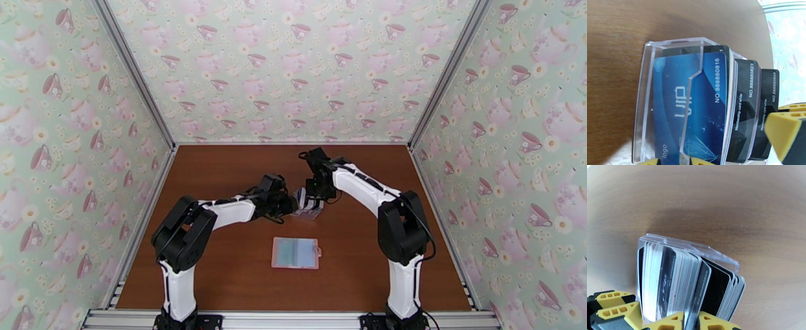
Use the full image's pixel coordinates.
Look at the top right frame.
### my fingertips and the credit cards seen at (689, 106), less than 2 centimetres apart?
nope

